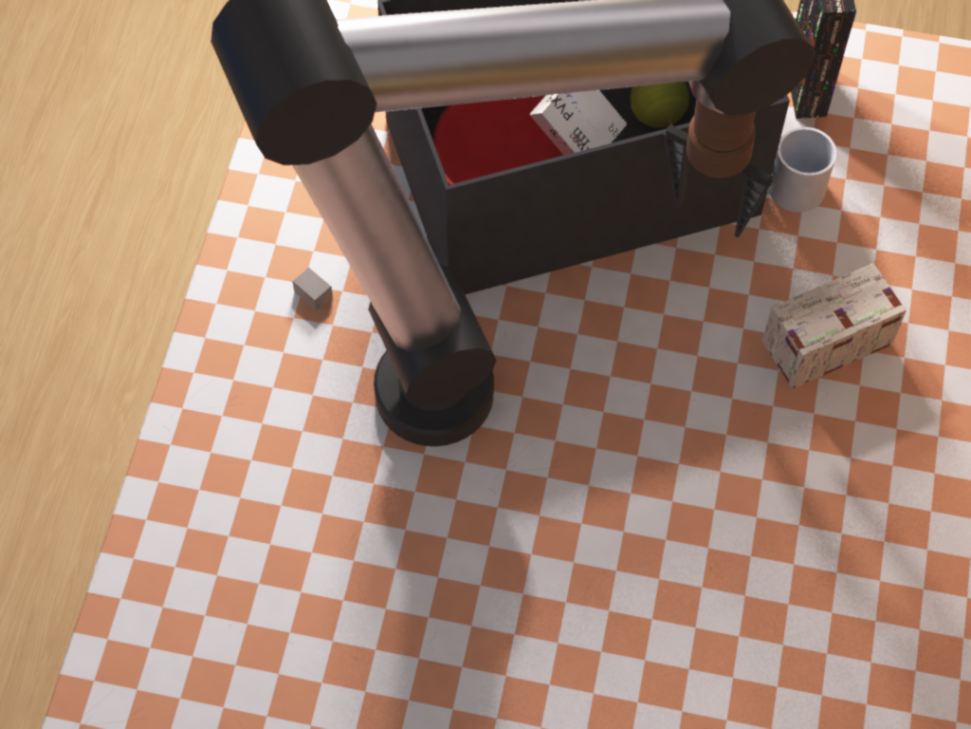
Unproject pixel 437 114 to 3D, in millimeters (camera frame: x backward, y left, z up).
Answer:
(-2163, 57, 300)

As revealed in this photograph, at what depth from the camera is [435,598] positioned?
1871 mm

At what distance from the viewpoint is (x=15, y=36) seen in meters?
3.115

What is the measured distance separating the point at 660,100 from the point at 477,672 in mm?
707

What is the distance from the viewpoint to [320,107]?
1378mm

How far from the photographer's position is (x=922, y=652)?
72.63 inches

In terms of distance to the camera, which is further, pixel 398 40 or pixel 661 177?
pixel 661 177

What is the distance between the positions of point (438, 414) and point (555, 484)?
146mm

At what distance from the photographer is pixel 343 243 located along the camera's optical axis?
63.49 inches

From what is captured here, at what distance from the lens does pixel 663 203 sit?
200.8 cm

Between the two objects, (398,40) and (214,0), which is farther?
(214,0)

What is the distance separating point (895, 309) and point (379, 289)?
60.2cm

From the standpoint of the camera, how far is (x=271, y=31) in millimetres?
1375

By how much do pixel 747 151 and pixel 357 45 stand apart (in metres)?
0.497

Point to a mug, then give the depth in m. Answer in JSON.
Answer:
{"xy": [802, 169], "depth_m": 2.125}

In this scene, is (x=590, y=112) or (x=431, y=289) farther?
(x=590, y=112)

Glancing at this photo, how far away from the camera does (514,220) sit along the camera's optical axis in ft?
6.372

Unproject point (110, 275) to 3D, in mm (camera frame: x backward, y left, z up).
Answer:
(-2885, 600, 142)
